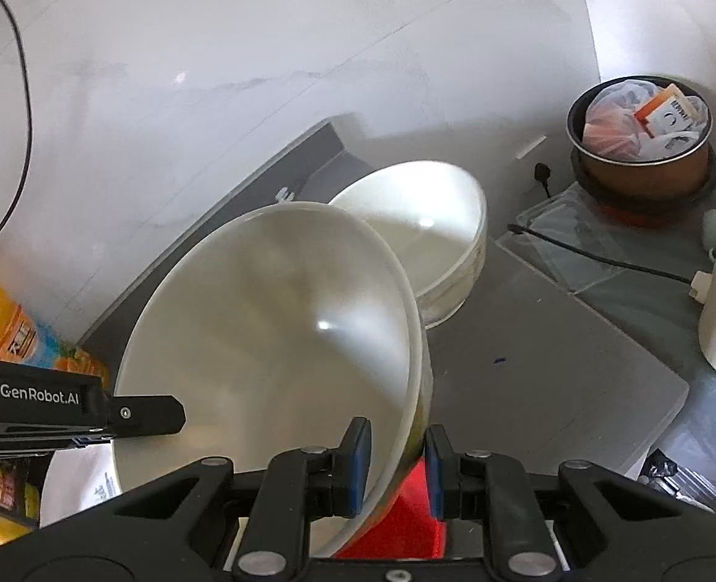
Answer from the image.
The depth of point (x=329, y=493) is 9.0 centimeters.
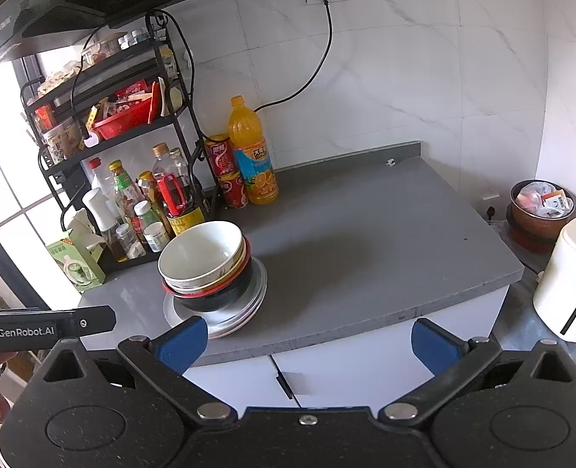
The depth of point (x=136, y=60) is 63.4 centimeters.
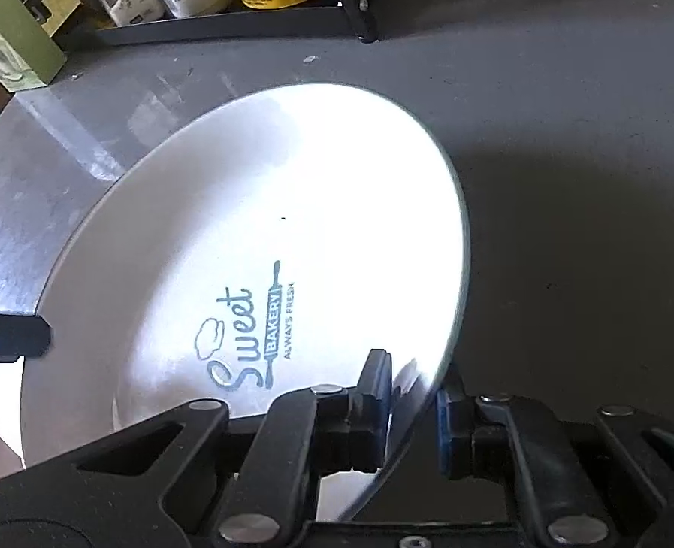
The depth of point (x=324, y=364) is 18.6 centimeters.
